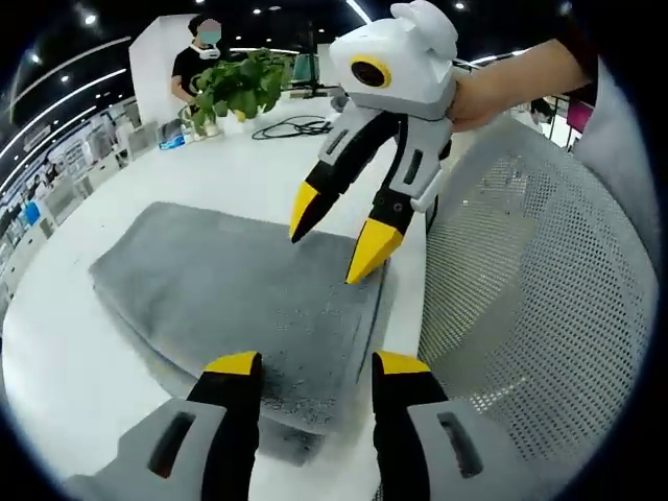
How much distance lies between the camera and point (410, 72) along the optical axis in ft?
0.283

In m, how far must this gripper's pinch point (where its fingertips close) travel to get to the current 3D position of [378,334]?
0.057

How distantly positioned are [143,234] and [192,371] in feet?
0.782

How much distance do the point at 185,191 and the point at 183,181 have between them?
0.221ft

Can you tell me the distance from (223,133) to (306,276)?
74.8 centimetres

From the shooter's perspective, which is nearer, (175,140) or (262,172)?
(262,172)

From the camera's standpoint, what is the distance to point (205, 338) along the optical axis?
0.150m

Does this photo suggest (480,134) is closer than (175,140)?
Yes

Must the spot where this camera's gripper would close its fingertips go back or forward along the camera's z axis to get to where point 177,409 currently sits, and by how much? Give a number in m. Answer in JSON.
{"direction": "back", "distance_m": 0.079}

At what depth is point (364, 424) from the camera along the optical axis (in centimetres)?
11.1

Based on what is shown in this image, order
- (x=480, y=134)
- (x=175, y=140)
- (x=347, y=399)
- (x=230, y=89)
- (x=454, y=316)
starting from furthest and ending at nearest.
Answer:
(x=175, y=140)
(x=230, y=89)
(x=480, y=134)
(x=454, y=316)
(x=347, y=399)

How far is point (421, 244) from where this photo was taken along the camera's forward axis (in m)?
0.228

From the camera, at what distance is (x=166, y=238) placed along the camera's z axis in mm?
241

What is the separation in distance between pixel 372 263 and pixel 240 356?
3.94 inches

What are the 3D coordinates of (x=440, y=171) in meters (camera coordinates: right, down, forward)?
(0.076, -0.054, 0.124)

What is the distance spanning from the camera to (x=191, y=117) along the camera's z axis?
0.540m

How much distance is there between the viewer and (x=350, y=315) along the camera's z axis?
6.52 inches

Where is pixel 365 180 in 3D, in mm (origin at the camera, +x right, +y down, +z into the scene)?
(64, -116, 332)

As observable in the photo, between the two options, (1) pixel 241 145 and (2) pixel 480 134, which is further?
(1) pixel 241 145

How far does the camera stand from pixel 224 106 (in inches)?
19.70

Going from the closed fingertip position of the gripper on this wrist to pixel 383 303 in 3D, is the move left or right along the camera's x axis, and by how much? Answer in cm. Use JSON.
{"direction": "right", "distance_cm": 5.2}

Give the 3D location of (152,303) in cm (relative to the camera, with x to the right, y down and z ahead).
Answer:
(-17.6, 5.1, 17.1)

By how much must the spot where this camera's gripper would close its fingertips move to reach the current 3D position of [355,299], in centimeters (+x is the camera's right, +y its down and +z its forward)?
(2.7, -1.3, 5.2)

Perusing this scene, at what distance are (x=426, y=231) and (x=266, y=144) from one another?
0.438 meters

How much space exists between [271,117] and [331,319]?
91.4cm

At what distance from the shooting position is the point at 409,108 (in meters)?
0.116

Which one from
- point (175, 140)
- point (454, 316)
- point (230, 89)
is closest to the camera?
point (454, 316)
